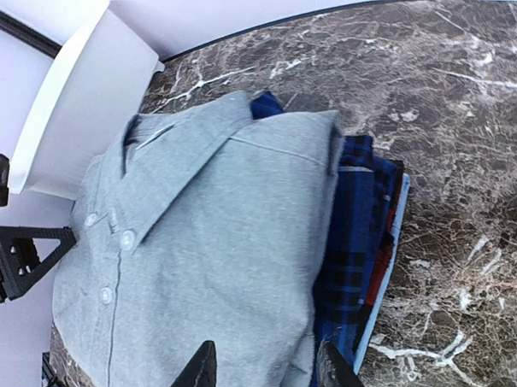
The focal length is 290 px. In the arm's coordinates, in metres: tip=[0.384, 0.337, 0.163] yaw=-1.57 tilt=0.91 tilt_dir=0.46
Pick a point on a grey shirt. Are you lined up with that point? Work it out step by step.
Grey shirt: at (214, 239)
Where the gripper would land if lowered straight down: (307, 341)
Error right in the image ~ -0.044 m
Error up in the image ~ 0.050 m
Image right, in the arm's axes = (cos(yaw), sin(yaw)) = (cos(-1.57), sin(-1.57)) = (0.001, -1.000)
Image up, in the arm's axes = (-sin(yaw), cos(yaw)) = (1.000, 0.001)
Move = error right * image right + error up * image up = -0.044 * (0.001, -1.000) + 0.050 * (1.000, 0.001) = (0.050, 0.044) m
Goal = tip + move = (0.384, 0.337) + (0.050, 0.044) = (0.434, 0.381) m
Length of the move = sqrt(0.050**2 + 0.044**2) = 0.067 m
Lined up (within 0.02 m)? 0.067 >= 0.02, so no
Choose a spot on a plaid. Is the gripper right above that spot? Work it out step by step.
Plaid: at (359, 231)
Where the gripper would land if lowered straight down: (307, 341)
Error right in the image ~ 0.024 m
Error up in the image ~ 0.052 m
Image right, in the arm's axes = (cos(yaw), sin(yaw)) = (cos(-1.57), sin(-1.57)) = (0.001, -1.000)
Image up, in the arm's axes = (-sin(yaw), cos(yaw)) = (1.000, 0.001)
Move = error right * image right + error up * image up = 0.024 * (0.001, -1.000) + 0.052 * (1.000, 0.001) = (0.052, -0.024) m
Goal = tip + move = (0.384, 0.337) + (0.052, -0.024) = (0.436, 0.313) m
Length of the move = sqrt(0.052**2 + (-0.024)**2) = 0.057 m
Lined up (within 0.02 m)? 0.057 >= 0.02, so no
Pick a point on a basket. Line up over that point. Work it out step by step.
Basket: at (78, 111)
Where the gripper would land if lowered straight down: (307, 341)
Error right in the image ~ -0.324 m
Error up in the image ~ 0.261 m
Image right, in the arm's axes = (cos(yaw), sin(yaw)) = (cos(-1.57), sin(-1.57)) = (0.001, -1.000)
Image up, in the arm's axes = (-sin(yaw), cos(yaw)) = (1.000, 0.001)
Move = error right * image right + error up * image up = -0.324 * (0.001, -1.000) + 0.261 * (1.000, 0.001) = (0.261, 0.324) m
Goal = tip + move = (0.384, 0.337) + (0.261, 0.324) = (0.645, 0.661) m
Length of the move = sqrt(0.261**2 + 0.324**2) = 0.416 m
Lined up already (within 0.02 m)? 0.416 >= 0.02, so no
